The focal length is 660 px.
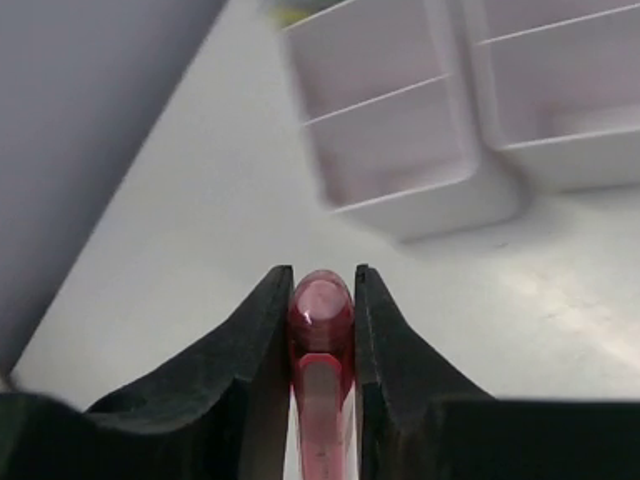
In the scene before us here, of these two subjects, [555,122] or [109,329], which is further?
[109,329]

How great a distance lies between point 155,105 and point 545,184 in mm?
433

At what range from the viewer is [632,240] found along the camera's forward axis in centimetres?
33.2

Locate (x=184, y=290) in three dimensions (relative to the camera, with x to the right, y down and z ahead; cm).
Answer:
(-10.8, 4.0, 53.0)

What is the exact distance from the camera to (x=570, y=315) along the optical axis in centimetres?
34.2

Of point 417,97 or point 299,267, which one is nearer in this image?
point 417,97

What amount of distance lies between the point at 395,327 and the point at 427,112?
0.265 m

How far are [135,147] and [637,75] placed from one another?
0.492 meters

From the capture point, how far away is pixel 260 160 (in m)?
0.519

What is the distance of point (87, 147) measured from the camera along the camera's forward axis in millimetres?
636

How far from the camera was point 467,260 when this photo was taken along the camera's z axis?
1.268 ft

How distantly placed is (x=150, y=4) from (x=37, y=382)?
1.197 ft

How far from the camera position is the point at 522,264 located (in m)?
0.365

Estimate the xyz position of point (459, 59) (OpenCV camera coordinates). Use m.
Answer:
(0.070, -0.091, 0.321)

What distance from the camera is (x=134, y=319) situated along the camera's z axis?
1.832 feet

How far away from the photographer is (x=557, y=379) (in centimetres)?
33.7

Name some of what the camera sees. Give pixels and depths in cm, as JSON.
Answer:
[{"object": "bins", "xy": [585, 114], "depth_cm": 35.3}, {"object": "highlighter", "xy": [322, 422], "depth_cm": 13.7}]

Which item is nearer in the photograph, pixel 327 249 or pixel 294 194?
pixel 327 249
